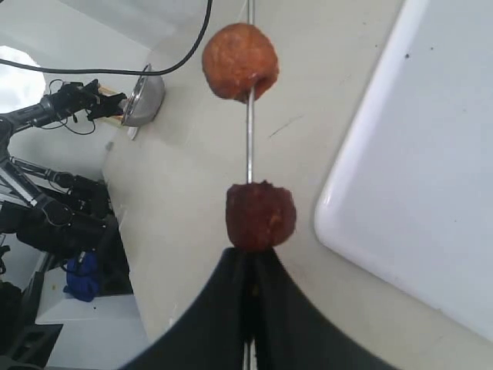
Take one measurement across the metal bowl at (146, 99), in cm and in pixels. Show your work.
Physical span ~ 18.4 cm
Edges: (133, 126), (156, 76)
Span in pixels = sqrt((156 - 133)**2 + (126 - 76)**2) = 55 px
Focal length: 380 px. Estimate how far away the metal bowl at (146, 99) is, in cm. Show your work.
Depth = focal length * physical span / span in pixels = 380 * 18.4 / 55 = 127.1 cm
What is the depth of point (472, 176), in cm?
22.5
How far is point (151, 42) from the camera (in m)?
2.004
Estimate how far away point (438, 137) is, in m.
0.256
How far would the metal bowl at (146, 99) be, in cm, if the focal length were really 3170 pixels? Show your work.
Depth = focal length * physical span / span in pixels = 3170 * 18.4 / 55 = 1060.5 cm
